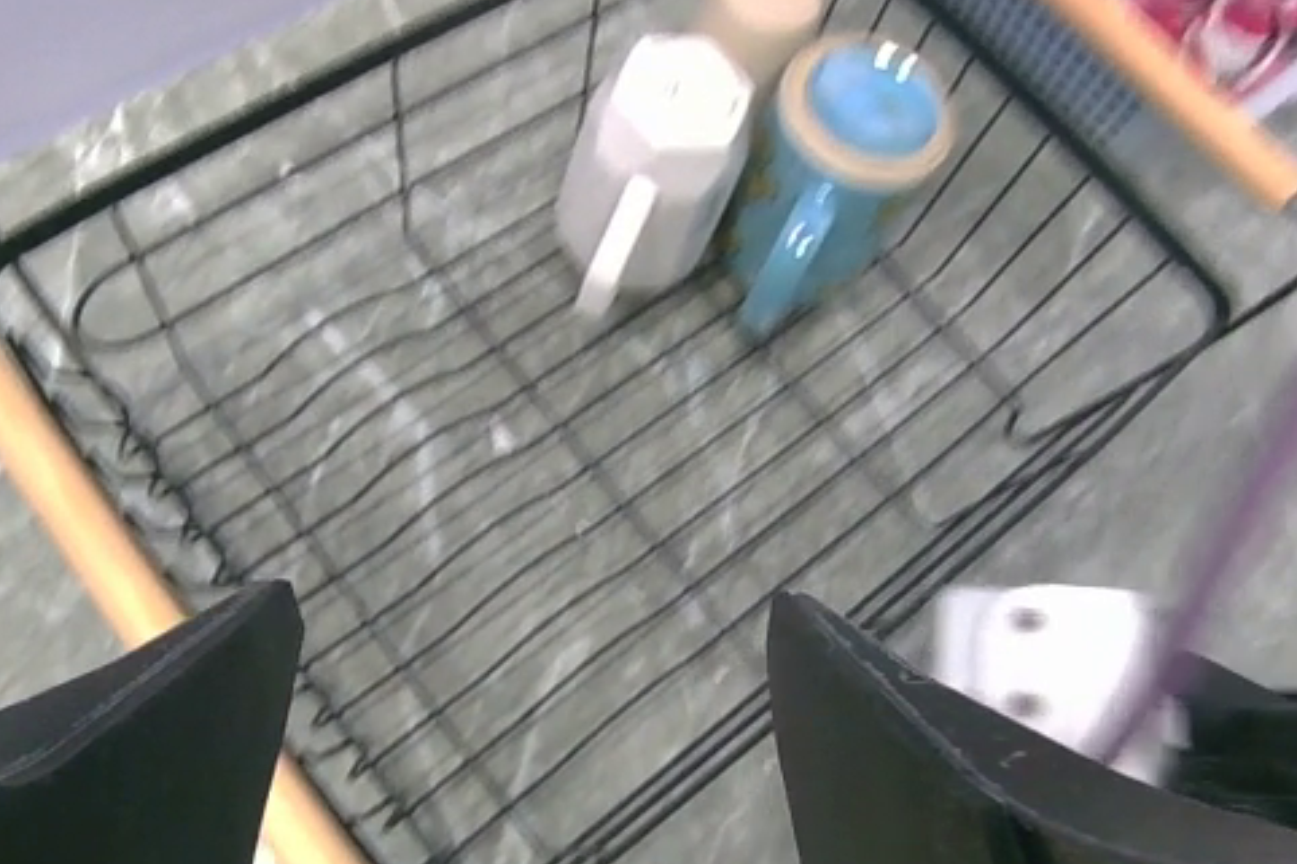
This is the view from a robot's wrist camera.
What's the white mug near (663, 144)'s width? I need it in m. 0.078 m
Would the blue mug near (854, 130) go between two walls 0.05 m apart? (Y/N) N
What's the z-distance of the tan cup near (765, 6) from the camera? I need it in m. Its depth is about 0.503 m.
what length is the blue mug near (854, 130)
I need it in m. around 0.137 m
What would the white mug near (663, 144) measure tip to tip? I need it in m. It's about 0.132 m long.
